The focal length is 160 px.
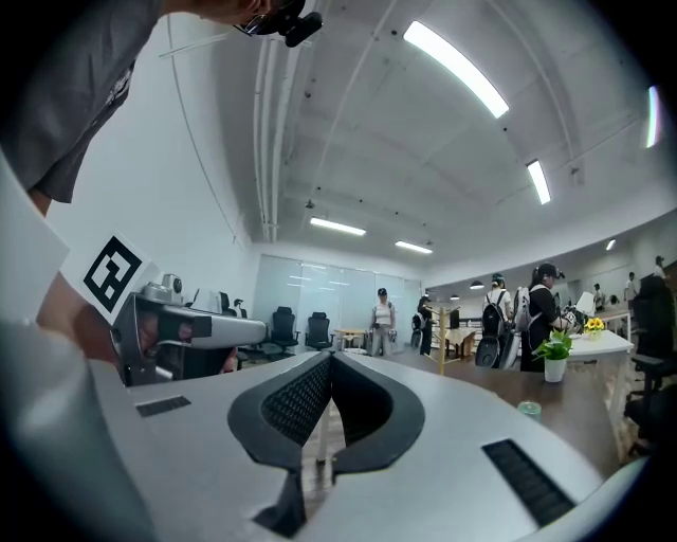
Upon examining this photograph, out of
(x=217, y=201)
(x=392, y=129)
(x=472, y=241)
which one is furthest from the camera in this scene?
(x=472, y=241)

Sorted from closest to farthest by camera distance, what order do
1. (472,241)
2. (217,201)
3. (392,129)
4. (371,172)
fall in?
(217,201) < (392,129) < (371,172) < (472,241)

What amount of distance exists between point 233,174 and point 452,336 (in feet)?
16.783

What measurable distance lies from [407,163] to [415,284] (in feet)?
12.490

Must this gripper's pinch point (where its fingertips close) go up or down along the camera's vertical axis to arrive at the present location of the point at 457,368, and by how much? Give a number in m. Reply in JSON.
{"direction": "down", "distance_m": 0.500}

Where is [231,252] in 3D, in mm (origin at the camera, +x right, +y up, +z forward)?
(-1686, 314, 2320)

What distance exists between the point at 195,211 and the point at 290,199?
2681mm

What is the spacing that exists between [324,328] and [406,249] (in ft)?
12.743

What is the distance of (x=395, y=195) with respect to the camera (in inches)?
132.17

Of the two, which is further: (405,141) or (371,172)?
(371,172)

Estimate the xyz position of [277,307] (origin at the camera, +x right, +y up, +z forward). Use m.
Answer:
(-1.343, -0.828, 3.560)

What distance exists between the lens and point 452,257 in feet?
14.302

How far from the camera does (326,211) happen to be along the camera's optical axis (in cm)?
388.0

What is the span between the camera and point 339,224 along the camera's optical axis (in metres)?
3.248

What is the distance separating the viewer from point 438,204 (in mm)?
3371

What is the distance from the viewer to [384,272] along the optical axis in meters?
4.798

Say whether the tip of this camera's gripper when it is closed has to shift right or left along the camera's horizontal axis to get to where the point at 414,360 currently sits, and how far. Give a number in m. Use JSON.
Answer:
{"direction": "right", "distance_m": 0.554}

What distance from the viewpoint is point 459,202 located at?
122.49 inches

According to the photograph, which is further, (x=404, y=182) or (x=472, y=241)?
(x=472, y=241)

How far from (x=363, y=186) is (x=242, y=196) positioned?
7.958 ft

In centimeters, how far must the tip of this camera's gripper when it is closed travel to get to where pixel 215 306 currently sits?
166.7

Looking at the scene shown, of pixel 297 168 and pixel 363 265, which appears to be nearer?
pixel 297 168

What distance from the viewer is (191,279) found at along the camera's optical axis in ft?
4.080

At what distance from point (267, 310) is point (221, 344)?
3.732m

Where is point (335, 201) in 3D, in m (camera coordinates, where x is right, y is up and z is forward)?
(0.007, 1.638, 3.562)

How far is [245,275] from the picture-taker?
11.374ft

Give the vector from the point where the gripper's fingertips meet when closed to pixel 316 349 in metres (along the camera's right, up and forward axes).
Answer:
(-0.402, -1.652, 3.187)
